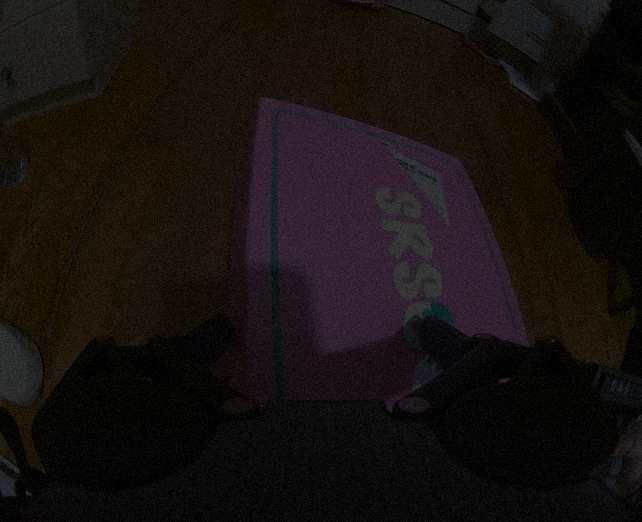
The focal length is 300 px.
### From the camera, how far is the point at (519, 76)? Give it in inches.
34 inches

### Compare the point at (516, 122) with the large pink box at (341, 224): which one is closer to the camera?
The large pink box at (341, 224)

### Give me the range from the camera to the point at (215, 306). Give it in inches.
11 inches

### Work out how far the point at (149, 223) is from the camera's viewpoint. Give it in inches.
11 inches

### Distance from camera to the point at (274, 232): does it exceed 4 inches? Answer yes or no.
Yes

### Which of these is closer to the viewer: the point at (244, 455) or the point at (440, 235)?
The point at (244, 455)

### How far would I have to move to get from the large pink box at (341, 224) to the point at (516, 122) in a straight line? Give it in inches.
30 inches

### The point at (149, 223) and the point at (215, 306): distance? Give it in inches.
5 inches

